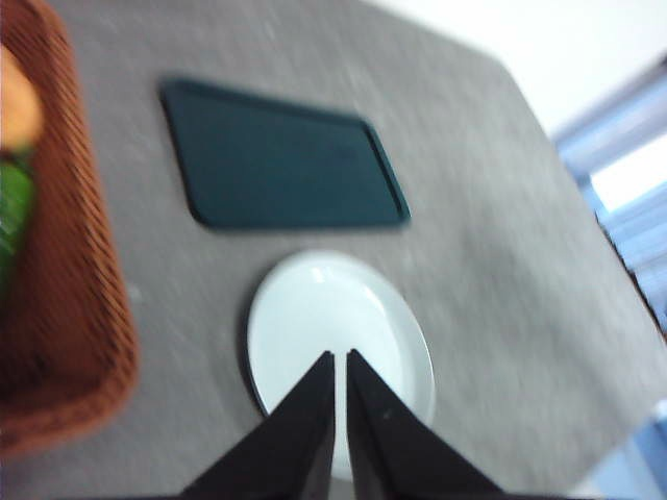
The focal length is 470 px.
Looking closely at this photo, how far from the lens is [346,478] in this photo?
0.356m

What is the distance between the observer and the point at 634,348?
0.784 m

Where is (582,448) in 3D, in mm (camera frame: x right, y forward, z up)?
(284, 562, -234)

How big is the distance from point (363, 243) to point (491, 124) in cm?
50.3

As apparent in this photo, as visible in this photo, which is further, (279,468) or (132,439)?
(132,439)

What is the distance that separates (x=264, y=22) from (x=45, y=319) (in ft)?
1.475

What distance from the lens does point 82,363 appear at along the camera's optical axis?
0.812 ft

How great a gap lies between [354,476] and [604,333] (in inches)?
29.80

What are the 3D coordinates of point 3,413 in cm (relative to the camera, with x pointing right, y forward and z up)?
(-15.4, 21.5, -7.4)

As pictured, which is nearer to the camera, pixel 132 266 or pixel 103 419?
pixel 103 419

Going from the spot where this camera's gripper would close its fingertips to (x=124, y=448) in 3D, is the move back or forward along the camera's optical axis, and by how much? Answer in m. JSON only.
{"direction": "forward", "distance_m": 0.156}

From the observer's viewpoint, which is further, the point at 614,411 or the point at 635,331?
the point at 635,331

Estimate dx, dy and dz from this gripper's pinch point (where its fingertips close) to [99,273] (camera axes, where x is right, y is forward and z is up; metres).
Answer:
(-0.129, 0.129, 0.018)

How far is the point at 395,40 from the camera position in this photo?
2.588ft

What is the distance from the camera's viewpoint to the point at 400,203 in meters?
0.560

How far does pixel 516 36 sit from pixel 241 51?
94.7 cm

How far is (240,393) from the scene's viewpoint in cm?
33.6

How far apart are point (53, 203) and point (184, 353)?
125 mm

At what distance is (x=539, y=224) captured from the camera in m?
0.787

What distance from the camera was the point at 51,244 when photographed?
0.270 metres

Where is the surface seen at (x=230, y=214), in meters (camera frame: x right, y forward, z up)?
(-0.093, 0.397, 0.031)

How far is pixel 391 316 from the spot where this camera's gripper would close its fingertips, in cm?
33.6

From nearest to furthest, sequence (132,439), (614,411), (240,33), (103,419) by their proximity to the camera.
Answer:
(103,419) → (132,439) → (240,33) → (614,411)

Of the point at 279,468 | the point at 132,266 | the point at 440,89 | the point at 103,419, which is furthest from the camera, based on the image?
the point at 440,89

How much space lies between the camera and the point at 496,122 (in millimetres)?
889

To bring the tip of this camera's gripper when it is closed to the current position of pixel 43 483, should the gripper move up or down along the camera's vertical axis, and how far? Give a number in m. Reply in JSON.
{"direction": "down", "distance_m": 0.093}

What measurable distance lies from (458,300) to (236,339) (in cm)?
28.9
